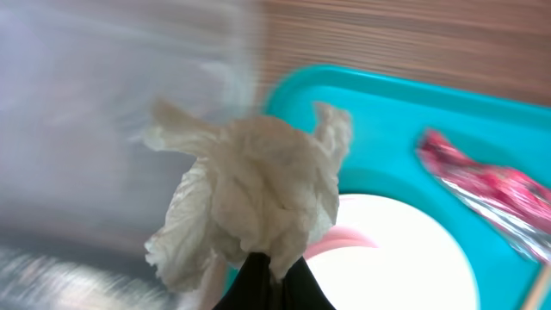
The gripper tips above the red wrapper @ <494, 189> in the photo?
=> No
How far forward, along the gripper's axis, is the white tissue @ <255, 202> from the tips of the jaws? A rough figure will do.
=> Roughly 13mm
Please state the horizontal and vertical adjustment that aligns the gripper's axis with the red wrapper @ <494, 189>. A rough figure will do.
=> Right by 165mm, down by 42mm
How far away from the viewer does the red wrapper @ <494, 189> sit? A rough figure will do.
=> Roughly 209mm
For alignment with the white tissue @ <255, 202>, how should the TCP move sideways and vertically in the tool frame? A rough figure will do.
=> Left by 7mm, up by 12mm
